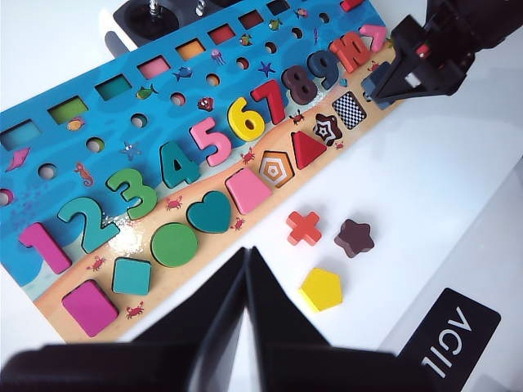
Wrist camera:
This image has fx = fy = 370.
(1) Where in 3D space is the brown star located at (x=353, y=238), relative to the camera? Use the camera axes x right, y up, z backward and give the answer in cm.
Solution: (7.4, -3.7, -32.5)
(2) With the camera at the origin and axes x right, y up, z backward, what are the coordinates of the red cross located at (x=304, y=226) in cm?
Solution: (3.1, -2.6, -32.4)
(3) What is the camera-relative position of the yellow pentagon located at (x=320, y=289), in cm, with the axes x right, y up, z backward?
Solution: (4.2, -7.5, -30.0)
